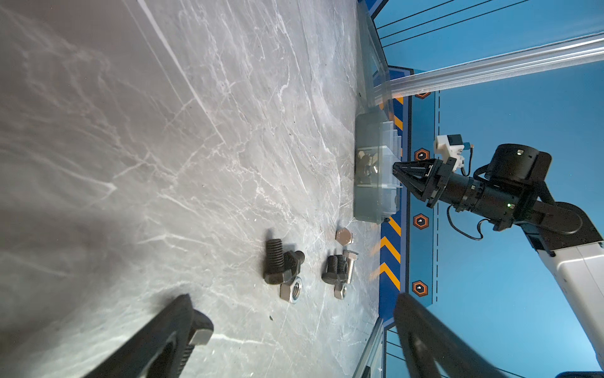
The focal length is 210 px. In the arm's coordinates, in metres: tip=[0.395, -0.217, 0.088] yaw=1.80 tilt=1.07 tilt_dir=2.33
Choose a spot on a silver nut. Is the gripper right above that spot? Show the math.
Silver nut: at (290, 290)
Spot straight below the gripper: (192, 272)
Gap right in the picture ≈ 0.094 m
Gap up in the picture ≈ -0.046 m
Picture right, in the arm's axes = (cos(yaw), sin(yaw)) = (cos(1.80), sin(1.80)) = (-0.227, 0.974)
Picture up, in the arm's axes = (-sin(yaw), cos(yaw)) = (-0.974, -0.227)
Move = gap right × picture right + gap up × picture up = 0.094 × (-0.227, 0.974) + (-0.046) × (-0.974, -0.227) = (0.023, 0.102) m
Target = tip + move = (0.395, -0.217) + (0.023, 0.102) = (0.418, -0.115) m
Distance to move = √(0.023² + 0.102²) = 0.105 m
Lined up (within 0.02 m)? 0.105 ≥ 0.02, so no
